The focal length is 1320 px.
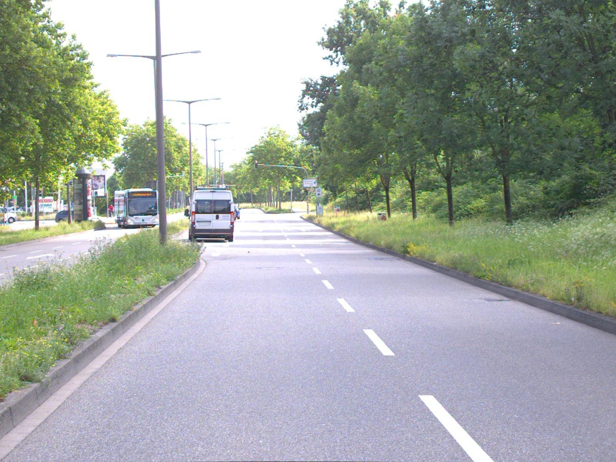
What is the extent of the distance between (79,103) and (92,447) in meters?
63.9

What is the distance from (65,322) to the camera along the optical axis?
563 inches

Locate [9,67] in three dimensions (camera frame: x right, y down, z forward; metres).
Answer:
(-13.02, -7.06, 57.18)

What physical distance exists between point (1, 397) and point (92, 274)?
11.3m

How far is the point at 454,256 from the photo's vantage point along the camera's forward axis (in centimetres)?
3384

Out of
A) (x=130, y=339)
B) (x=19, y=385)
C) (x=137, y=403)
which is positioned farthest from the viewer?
(x=130, y=339)

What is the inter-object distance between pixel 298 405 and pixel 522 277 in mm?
14741

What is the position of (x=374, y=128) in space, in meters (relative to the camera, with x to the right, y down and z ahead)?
(3.83, -5.87, 75.78)

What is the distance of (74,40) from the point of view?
2789 inches

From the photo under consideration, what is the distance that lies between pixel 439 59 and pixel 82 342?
35.6 meters

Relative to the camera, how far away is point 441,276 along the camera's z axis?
29.8 meters

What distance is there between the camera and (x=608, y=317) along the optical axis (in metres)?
17.3

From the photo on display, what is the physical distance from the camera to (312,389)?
11.2 m

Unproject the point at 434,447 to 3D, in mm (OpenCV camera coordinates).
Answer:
(816, 1385, 8499)

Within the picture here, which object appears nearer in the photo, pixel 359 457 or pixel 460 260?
pixel 359 457

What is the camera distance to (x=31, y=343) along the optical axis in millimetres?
12272

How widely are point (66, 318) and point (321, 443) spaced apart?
6474 millimetres

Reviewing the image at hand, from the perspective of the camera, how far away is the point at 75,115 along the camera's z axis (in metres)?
70.8

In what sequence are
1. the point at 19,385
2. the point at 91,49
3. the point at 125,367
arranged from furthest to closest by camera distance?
the point at 91,49
the point at 125,367
the point at 19,385

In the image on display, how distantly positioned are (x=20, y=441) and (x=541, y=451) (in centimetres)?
339

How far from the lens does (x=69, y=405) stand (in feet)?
33.3

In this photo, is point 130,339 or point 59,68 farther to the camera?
point 59,68

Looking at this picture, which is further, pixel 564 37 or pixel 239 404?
pixel 564 37
